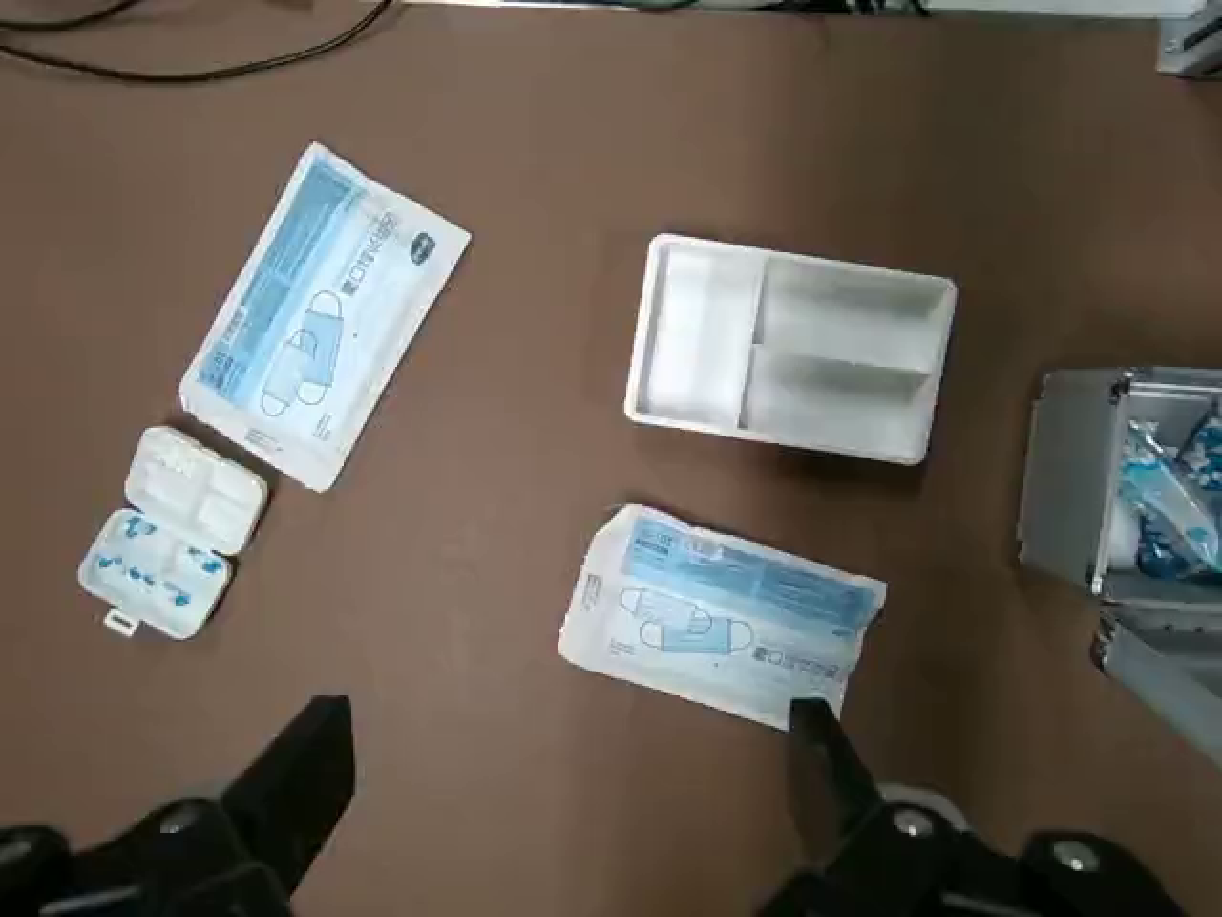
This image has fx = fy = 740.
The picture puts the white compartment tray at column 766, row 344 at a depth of 0.591 m.
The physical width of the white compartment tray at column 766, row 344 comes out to 0.144 m.
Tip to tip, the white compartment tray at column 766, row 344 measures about 0.236 m.
